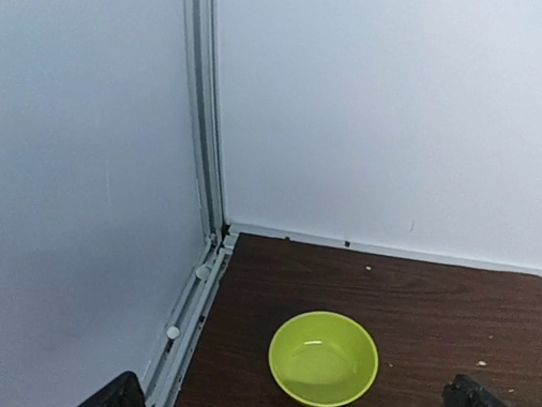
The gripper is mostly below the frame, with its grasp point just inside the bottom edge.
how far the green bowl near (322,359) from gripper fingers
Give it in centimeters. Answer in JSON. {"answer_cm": 31.0}
